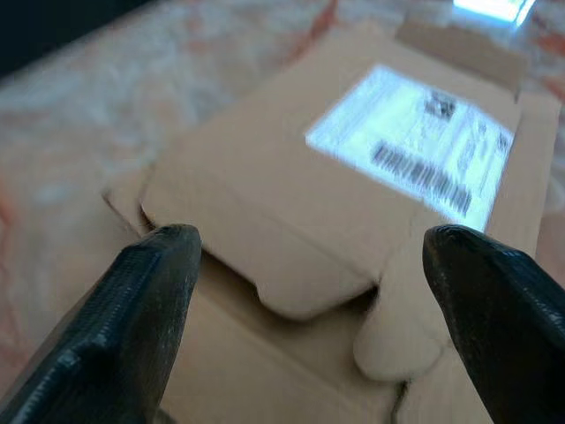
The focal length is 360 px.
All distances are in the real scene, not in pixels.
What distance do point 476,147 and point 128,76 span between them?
0.218 meters

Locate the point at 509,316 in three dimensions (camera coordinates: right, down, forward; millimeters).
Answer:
(40, 19, 64)

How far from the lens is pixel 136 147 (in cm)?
18.4

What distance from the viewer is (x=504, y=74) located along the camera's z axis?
0.269 m

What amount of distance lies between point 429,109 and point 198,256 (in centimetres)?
17.2

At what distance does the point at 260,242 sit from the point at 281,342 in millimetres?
40

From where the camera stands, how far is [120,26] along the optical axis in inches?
11.02

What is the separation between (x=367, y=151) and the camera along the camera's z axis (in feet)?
0.588

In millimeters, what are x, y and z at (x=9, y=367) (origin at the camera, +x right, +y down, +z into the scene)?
(-88, 50, 112)

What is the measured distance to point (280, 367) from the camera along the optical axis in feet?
0.376

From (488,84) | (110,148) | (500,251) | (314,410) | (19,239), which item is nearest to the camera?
(500,251)

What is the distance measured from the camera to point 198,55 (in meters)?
0.257

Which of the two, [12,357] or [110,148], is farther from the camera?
[110,148]

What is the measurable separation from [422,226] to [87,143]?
170mm

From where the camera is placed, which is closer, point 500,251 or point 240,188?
point 500,251

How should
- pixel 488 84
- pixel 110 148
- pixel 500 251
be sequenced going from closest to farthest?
pixel 500 251 < pixel 110 148 < pixel 488 84

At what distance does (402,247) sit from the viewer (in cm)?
14.2

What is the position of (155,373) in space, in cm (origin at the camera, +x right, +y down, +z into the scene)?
(-2.5, 3.2, 6.9)

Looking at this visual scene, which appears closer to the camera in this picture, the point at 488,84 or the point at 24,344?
the point at 24,344

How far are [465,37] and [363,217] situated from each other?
0.839 feet

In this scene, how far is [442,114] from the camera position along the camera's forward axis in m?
0.211

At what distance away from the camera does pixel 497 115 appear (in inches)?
8.95

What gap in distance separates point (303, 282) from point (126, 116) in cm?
14.6
